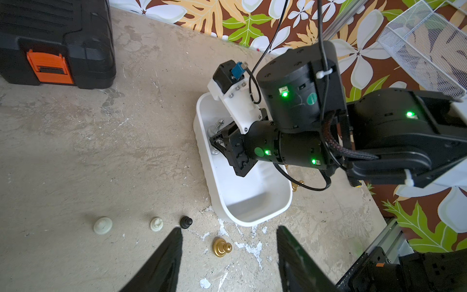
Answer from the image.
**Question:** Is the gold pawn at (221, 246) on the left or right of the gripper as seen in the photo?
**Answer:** Left.

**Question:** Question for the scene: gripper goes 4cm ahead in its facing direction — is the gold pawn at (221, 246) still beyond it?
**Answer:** Yes.

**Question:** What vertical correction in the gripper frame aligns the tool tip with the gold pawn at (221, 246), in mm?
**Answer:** 175mm down.

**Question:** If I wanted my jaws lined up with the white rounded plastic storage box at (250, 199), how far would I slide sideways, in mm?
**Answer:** 40mm right.

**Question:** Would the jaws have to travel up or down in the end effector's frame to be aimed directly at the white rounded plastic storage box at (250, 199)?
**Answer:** Down.

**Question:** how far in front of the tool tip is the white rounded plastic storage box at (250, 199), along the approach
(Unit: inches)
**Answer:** 7.7in.

